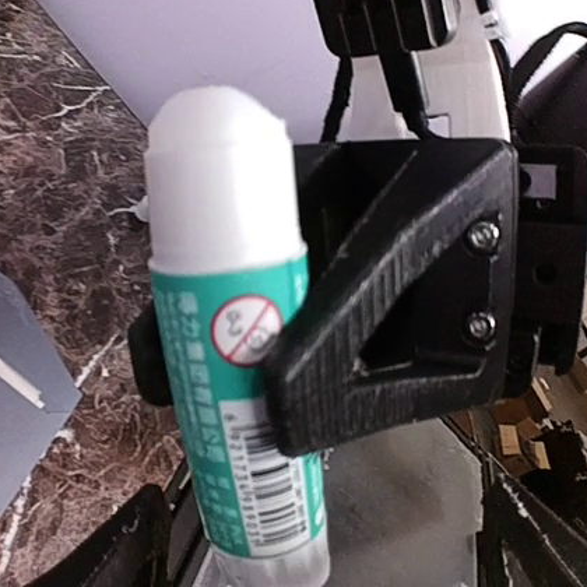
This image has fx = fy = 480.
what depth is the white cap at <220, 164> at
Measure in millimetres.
~59 millimetres
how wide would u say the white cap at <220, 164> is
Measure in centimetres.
~2.1 centimetres
